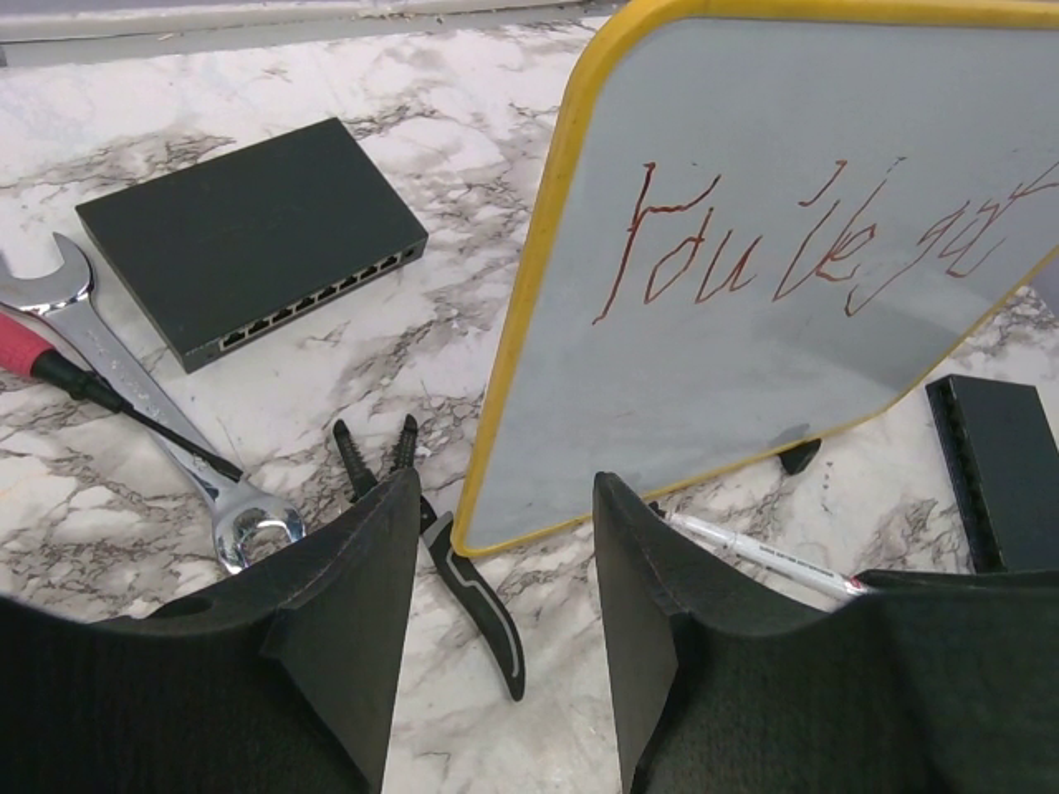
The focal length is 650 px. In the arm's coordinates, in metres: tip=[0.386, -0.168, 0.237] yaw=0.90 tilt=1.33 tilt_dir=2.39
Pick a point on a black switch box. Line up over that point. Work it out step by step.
Black switch box: pixel (249, 232)
Spot straight below the gripper: (387, 611)
Error right in the picture ≈ -0.099 m
Error up in the picture ≈ 0.194 m
Picture right, in the arm's axes = (cos(yaw), sin(yaw)) = (cos(0.90), sin(0.90)) = (0.622, 0.783)
Picture up, in the arm's axes = (-sin(yaw), cos(yaw)) = (-0.783, 0.622)
Move = error right × picture right + error up × picture up = -0.099 × (0.622, 0.783) + 0.194 × (-0.783, 0.622) = (-0.213, 0.043) m
Goal = tip + move = (0.386, -0.168) + (-0.213, 0.043) = (0.173, -0.125) m
Length of the move = √((-0.213)² + 0.043²) = 0.217 m
Lined up to begin with (within 0.02 m)? 0.217 ≥ 0.02, so no
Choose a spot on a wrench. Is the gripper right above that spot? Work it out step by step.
Wrench: pixel (100, 348)
Spot straight below the gripper: (387, 611)
Error right in the picture ≈ -0.159 m
Error up in the picture ≈ 0.119 m
Picture right, in the arm's axes = (cos(yaw), sin(yaw)) = (cos(0.90), sin(0.90)) = (0.622, 0.783)
Picture up, in the arm's axes = (-sin(yaw), cos(yaw)) = (-0.783, 0.622)
Move = error right × picture right + error up × picture up = -0.159 × (0.622, 0.783) + 0.119 × (-0.783, 0.622) = (-0.192, -0.050) m
Goal = tip + move = (0.386, -0.168) + (-0.192, -0.050) = (0.194, -0.218) m
Length of the move = √((-0.192)² + (-0.050)²) = 0.198 m
Lined up (within 0.02 m)? 0.198 ≥ 0.02, so no
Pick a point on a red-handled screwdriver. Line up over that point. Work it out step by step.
Red-handled screwdriver: pixel (33, 348)
Spot straight below the gripper: (387, 611)
Error right in the picture ≈ -0.181 m
Error up in the picture ≈ 0.109 m
Picture right, in the arm's axes = (cos(yaw), sin(yaw)) = (cos(0.90), sin(0.90)) = (0.622, 0.783)
Picture up, in the arm's axes = (-sin(yaw), cos(yaw)) = (-0.783, 0.622)
Move = error right × picture right + error up × picture up = -0.181 × (0.622, 0.783) + 0.109 × (-0.783, 0.622) = (-0.198, -0.074) m
Goal = tip + move = (0.386, -0.168) + (-0.198, -0.074) = (0.188, -0.242) m
Length of the move = √((-0.198)² + (-0.074)²) = 0.211 m
Lined up to begin with (within 0.02 m)? 0.211 ≥ 0.02, so no
